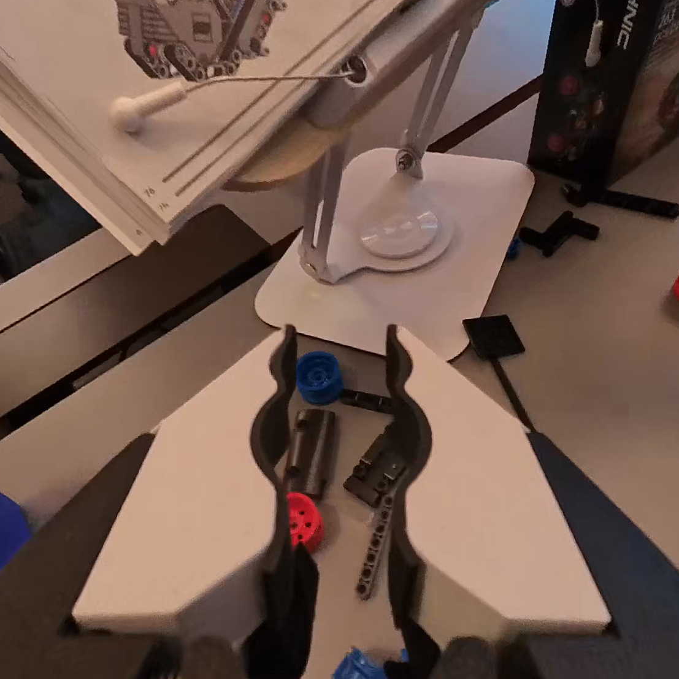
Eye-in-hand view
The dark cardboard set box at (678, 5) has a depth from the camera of 31.5 centimetres.
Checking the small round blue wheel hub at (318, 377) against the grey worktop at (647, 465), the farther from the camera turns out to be the small round blue wheel hub.
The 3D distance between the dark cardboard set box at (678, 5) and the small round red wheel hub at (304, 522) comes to 37.6 centimetres.
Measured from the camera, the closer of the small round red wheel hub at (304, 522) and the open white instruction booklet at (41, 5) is the open white instruction booklet.
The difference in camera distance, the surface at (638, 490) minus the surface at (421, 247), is -13.1 centimetres.
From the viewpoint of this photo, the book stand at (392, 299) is 36.6 centimetres away.
